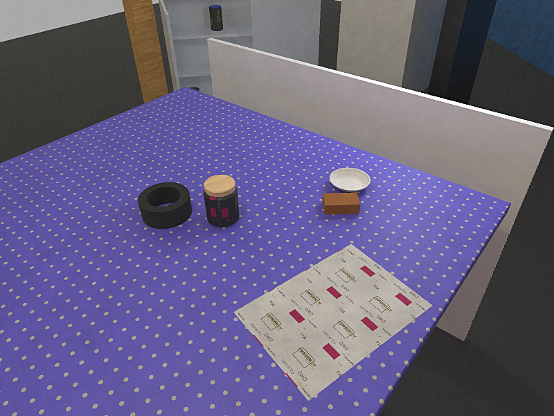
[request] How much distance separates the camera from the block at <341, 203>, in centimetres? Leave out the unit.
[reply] 99.4
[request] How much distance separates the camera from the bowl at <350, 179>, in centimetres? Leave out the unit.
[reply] 111.0
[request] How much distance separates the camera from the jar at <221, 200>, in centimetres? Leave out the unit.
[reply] 92.2
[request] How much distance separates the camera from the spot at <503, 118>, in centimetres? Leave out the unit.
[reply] 108.6
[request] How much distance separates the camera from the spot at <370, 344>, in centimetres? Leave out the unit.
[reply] 73.1
